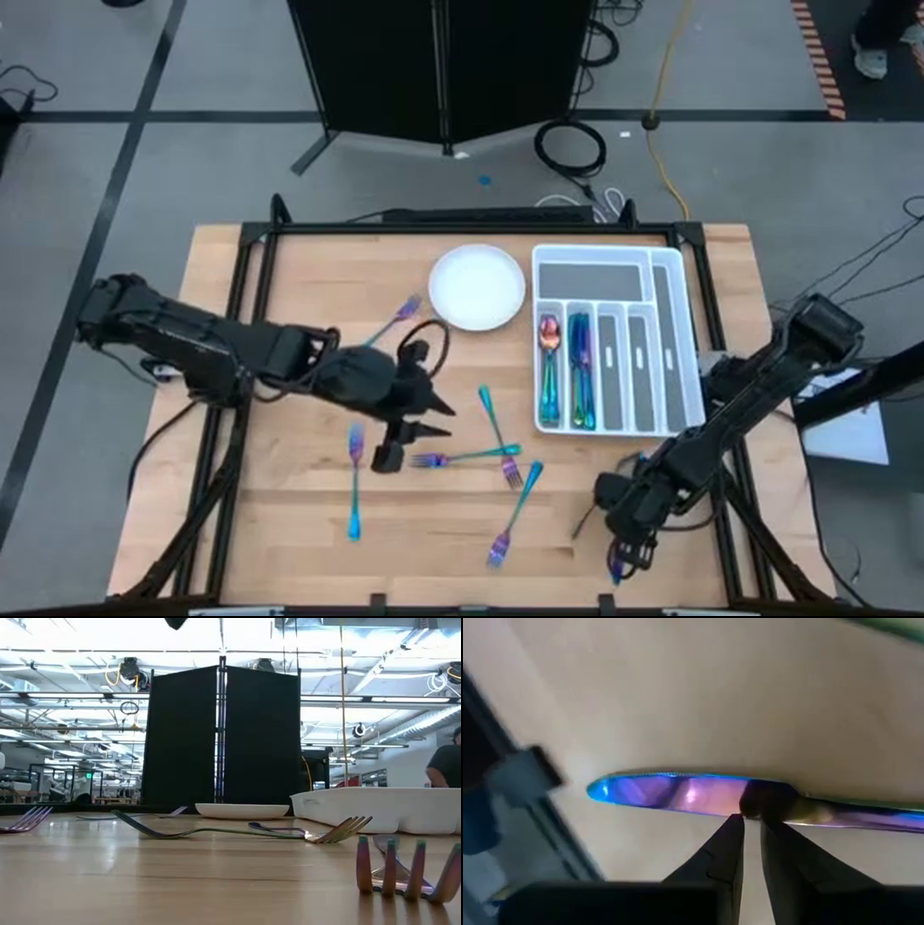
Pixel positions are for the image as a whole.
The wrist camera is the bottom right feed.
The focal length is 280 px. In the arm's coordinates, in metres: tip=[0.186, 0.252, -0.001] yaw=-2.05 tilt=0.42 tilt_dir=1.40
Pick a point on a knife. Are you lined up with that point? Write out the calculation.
Knife: pixel (699, 794)
Going straight down, the gripper lands at: (757, 813)
Error right in the picture ≈ -0.024 m
Error up in the picture ≈ 0.005 m
Picture right, in the arm's axes = (cos(yaw), sin(yaw)) = (cos(-2.05), sin(-2.05)) = (-0.461, -0.887)
Picture up, in the arm's axes = (-sin(yaw), cos(yaw)) = (0.887, -0.461)
Move = error right × picture right + error up × picture up = -0.024 × (-0.461, -0.887) + 0.005 × (0.887, -0.461) = (0.015, 0.019) m
Target = tip + move = (0.186, 0.252) + (0.015, 0.019) = (0.201, 0.271) m
Distance to move = √(0.015² + 0.019²) = 0.024 m
Lined up (within 0.02 m)? 0.024 ≥ 0.02, so no
